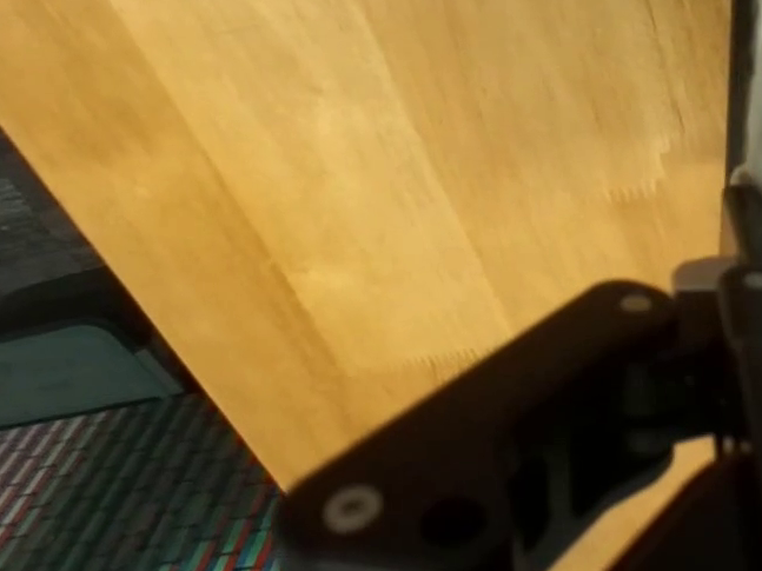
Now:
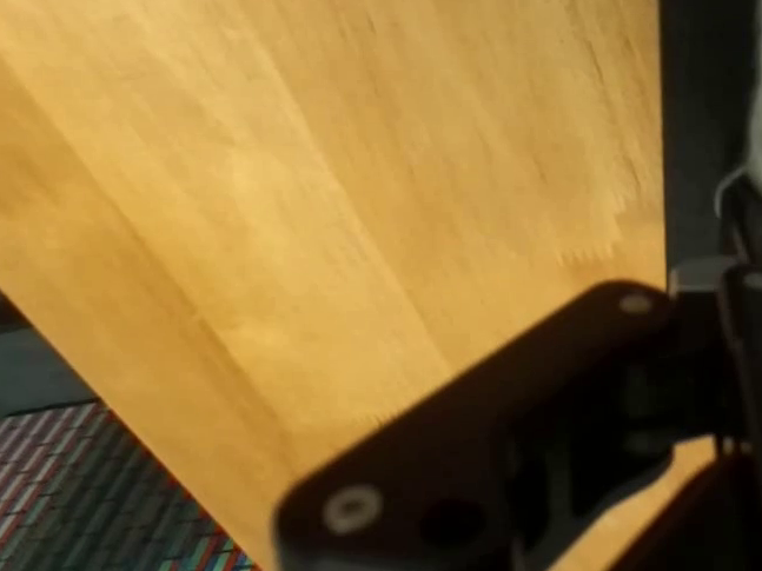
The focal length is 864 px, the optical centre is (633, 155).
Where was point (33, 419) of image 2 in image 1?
[20, 433]
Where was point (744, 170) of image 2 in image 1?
moved
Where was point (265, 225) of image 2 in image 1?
[343, 170]
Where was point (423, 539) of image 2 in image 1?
on the gripper
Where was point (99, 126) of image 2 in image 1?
[200, 78]
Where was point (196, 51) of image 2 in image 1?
[296, 6]
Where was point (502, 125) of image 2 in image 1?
[564, 72]
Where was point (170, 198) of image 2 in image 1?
[257, 145]
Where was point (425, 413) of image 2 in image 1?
on the gripper
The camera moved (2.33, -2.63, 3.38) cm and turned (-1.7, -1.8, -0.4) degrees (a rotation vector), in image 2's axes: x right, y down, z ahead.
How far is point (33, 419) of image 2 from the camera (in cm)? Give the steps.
Match in image 1: (20, 433)
Lens distortion: small
With the camera's turn undone = (20, 433) rotated by (1.7, 1.8, 0.4) degrees = (63, 395)
Shift in x = 63 - 33 = 30 px
Pixels from centre = 63 - 633 = -570 px
Depth = (focal length * move right - pixels from centre * move ahead) / shift = (864 * 2.33 - (-570) * 3.38) / 30 = (2013.12 - (-1926.6)) / 30 = 3939.72 / 30 = 131.3 cm
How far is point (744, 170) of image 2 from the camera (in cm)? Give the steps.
Match in image 1: it moved, so can't triangulate
Depth by eye: about 16.6 cm
